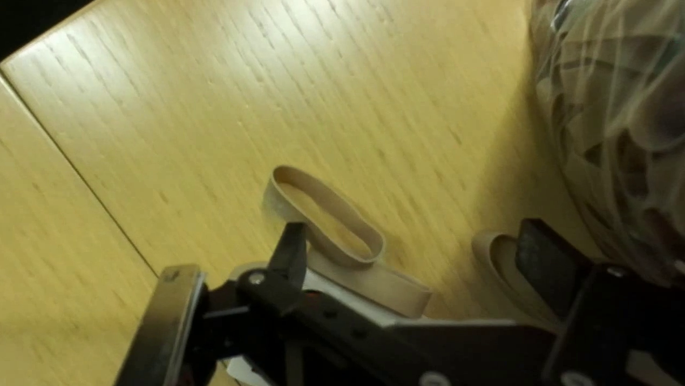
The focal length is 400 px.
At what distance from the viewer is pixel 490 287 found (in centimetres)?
18.0

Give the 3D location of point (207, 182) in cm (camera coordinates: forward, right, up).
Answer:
(16.4, -5.6, 0.4)

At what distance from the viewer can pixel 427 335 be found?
0.289ft

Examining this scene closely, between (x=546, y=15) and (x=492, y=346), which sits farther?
(x=546, y=15)

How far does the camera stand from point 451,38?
0.558ft

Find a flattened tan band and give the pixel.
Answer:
(383,287)

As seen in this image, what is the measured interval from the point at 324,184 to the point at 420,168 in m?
0.043

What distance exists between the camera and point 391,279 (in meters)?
0.170

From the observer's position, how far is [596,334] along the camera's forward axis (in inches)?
3.40

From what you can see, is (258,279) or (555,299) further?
(555,299)

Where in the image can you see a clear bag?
(617, 106)

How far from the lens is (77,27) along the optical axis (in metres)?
0.156

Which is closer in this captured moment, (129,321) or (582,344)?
(582,344)

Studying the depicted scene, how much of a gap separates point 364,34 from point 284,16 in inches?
1.33

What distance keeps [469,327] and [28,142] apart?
17.4 cm

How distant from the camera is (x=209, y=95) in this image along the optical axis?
0.162 m

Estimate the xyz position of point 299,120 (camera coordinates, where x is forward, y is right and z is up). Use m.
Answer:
(0.166, -0.018, 0.030)

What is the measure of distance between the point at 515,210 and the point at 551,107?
0.152 ft

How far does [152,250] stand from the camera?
163 millimetres
